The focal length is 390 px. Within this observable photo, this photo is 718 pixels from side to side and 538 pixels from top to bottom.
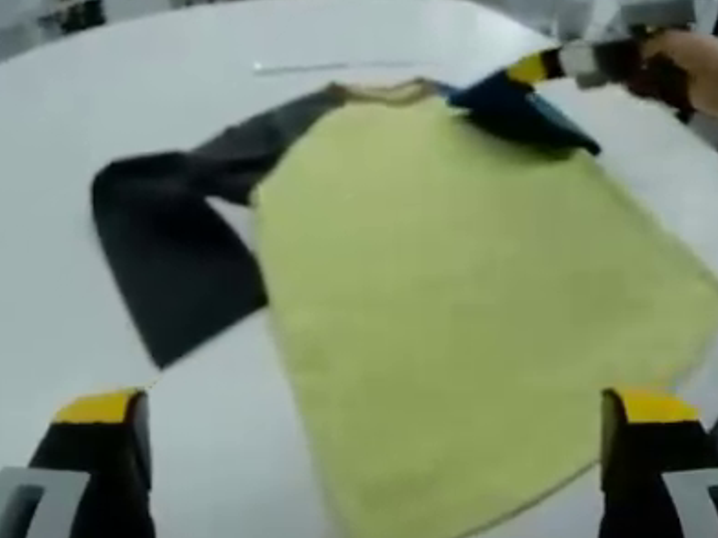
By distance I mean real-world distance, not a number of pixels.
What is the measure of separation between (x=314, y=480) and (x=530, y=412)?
0.116m

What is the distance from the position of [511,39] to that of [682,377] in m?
0.759

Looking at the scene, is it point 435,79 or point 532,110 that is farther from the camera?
point 435,79

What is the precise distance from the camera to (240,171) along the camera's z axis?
11.87 inches

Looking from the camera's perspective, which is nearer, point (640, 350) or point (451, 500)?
point (451, 500)

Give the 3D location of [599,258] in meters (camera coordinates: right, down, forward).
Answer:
(0.188, -0.004, 0.264)

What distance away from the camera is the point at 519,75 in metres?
0.283

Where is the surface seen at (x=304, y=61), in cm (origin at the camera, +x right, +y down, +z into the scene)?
(-7.9, -29.1, 49.1)

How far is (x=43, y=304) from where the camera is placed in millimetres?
213

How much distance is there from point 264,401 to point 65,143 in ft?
1.328

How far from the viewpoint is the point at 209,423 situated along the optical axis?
0.177 metres

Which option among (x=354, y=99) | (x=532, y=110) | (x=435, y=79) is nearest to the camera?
(x=532, y=110)

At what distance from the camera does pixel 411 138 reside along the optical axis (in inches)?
14.15

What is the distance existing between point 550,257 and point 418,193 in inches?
4.50

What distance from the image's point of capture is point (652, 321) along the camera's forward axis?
224 mm

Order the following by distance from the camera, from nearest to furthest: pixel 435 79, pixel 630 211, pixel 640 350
pixel 640 350 → pixel 630 211 → pixel 435 79

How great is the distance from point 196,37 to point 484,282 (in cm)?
67.2

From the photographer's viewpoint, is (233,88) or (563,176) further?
(233,88)

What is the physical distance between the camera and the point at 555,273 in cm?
25.2

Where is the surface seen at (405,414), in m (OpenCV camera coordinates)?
(0.023, 0.073, 0.186)

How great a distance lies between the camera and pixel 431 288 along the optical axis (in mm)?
240

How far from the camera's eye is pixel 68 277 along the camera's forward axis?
23.2 centimetres

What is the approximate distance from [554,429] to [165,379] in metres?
0.211
